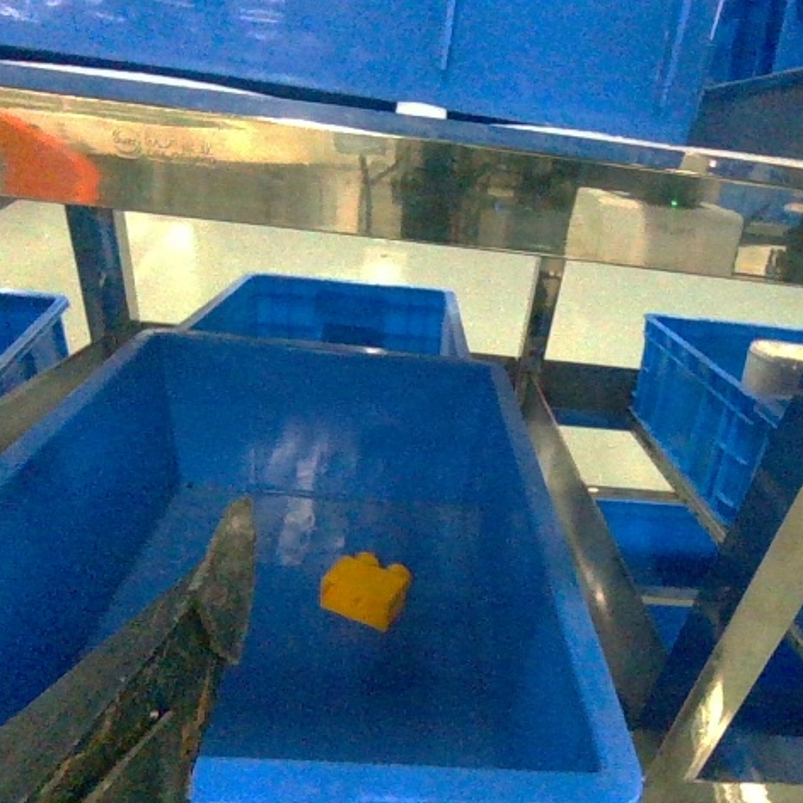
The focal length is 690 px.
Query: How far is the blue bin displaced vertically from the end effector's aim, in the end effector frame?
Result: 186 millimeters down
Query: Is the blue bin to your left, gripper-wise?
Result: Yes
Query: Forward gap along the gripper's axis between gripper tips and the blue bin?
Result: 81 millimeters
